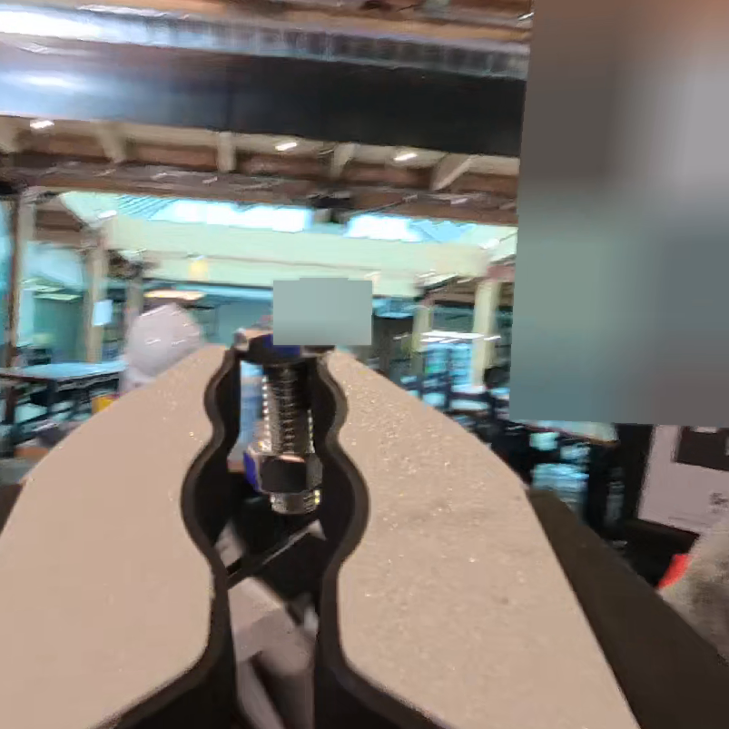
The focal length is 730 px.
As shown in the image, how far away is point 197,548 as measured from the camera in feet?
0.265

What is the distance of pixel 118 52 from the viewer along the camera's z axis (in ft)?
14.136

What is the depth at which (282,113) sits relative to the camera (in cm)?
446.2

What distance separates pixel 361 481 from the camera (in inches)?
3.73

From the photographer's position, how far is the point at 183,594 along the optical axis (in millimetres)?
75

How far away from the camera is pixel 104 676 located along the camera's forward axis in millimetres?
65

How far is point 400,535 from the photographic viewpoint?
3.38 inches

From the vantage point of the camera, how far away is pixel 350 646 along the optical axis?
2.79 inches

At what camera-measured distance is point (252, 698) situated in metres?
0.191
